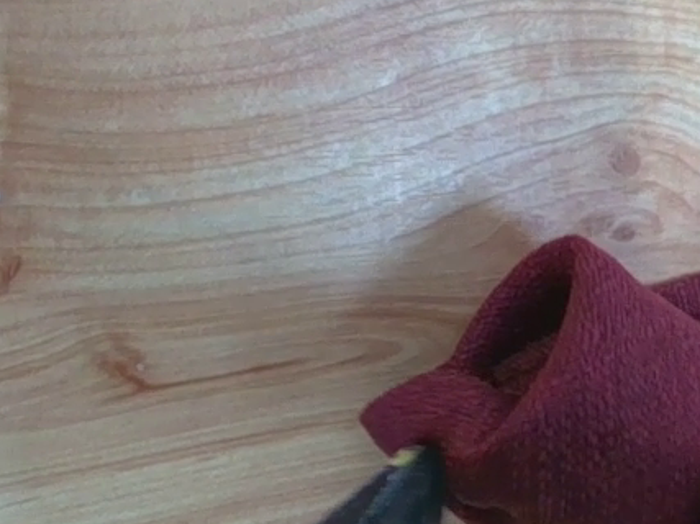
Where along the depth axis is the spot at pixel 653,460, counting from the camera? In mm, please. 137
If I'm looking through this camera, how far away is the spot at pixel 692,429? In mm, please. 140
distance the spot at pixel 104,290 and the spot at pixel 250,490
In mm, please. 35
